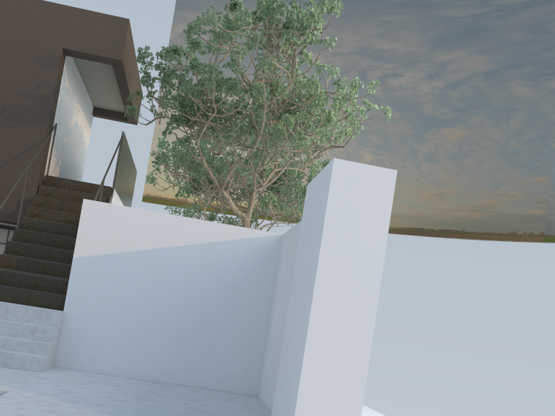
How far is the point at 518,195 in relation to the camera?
19.6m

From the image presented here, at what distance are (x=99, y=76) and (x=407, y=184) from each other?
12.3 metres

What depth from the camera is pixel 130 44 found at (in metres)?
11.5

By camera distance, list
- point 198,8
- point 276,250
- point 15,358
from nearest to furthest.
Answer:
point 15,358
point 276,250
point 198,8

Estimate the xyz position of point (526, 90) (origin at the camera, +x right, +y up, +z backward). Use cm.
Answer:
(792, 368, -2040)

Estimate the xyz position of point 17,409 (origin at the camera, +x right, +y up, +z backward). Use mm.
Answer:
(-2057, -1585, -4671)

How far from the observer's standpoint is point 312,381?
14.0ft

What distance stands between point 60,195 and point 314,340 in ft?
23.5

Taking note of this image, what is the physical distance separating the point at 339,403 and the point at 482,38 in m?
19.8

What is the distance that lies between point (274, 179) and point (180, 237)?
3035 millimetres

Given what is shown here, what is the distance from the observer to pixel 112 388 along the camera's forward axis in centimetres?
664

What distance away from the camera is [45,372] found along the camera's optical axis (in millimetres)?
7090

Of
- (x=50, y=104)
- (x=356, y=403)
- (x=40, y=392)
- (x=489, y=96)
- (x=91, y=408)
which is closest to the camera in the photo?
(x=356, y=403)

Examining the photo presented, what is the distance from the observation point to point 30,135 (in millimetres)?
10336

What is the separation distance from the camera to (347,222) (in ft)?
14.8

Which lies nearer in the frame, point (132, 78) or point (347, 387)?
point (347, 387)

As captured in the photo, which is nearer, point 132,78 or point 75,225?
point 75,225

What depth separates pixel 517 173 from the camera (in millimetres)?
19812

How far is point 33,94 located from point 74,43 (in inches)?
43.8

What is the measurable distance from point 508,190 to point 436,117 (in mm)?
3649

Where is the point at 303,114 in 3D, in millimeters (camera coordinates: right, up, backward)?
(445, 1602, -10984)

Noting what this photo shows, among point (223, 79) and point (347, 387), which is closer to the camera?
point (347, 387)

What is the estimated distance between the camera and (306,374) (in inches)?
168
